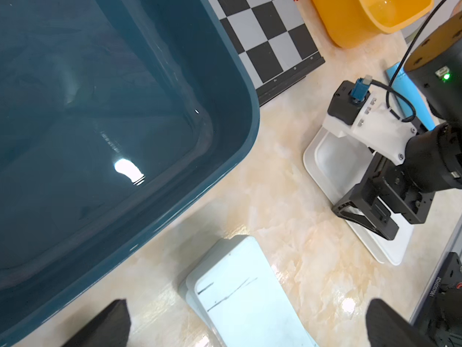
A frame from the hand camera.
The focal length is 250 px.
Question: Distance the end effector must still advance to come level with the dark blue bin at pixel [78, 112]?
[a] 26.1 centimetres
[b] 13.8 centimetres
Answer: b

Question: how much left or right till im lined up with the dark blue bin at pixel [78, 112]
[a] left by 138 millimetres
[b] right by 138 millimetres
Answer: a

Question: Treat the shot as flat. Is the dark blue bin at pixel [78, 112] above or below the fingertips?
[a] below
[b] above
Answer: b

